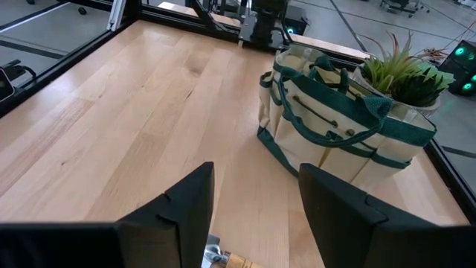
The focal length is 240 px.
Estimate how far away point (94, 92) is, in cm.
41.3
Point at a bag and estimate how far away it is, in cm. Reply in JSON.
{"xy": [332, 126], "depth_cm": 27.7}
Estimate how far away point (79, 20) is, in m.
2.30
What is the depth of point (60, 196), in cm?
27.4
